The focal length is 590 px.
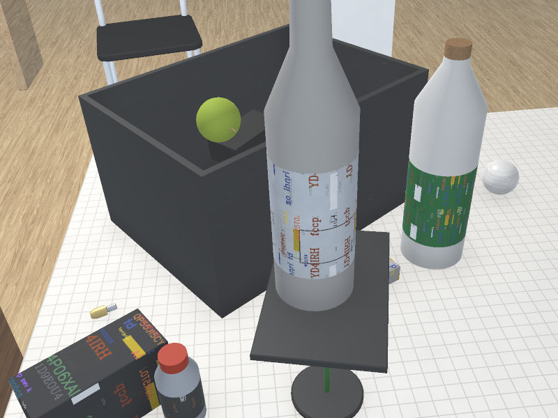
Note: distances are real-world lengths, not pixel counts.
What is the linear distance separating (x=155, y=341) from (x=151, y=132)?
1.324 feet

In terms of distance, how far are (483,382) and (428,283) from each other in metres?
0.17

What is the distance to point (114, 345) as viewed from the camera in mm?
627

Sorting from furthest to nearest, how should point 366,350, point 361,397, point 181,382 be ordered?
1. point 361,397
2. point 181,382
3. point 366,350

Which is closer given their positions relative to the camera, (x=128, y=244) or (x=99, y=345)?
(x=99, y=345)

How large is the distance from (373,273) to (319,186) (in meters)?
0.16

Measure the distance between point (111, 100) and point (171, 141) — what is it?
13.3 cm

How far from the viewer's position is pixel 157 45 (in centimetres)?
249.2

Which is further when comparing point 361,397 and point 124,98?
point 124,98

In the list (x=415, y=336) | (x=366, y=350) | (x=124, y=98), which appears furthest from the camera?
(x=124, y=98)

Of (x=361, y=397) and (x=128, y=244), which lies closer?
(x=361, y=397)

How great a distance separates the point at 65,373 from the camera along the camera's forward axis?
1.971ft

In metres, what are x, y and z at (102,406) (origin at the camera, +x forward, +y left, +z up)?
(0.609, 0.181, -0.203)

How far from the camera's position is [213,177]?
0.66 m

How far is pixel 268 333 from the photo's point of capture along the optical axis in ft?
1.73

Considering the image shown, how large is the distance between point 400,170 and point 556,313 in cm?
30.1

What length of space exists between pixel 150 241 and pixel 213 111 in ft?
0.69

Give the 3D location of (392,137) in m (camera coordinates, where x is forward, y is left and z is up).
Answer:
(0.862, -0.165, 0.104)

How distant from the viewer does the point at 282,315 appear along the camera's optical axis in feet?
1.79

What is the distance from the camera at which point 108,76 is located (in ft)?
8.15

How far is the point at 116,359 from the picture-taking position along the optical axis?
61.3 centimetres

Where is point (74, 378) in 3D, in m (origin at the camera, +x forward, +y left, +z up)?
(0.595, 0.205, -0.170)

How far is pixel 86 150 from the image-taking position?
2727 millimetres
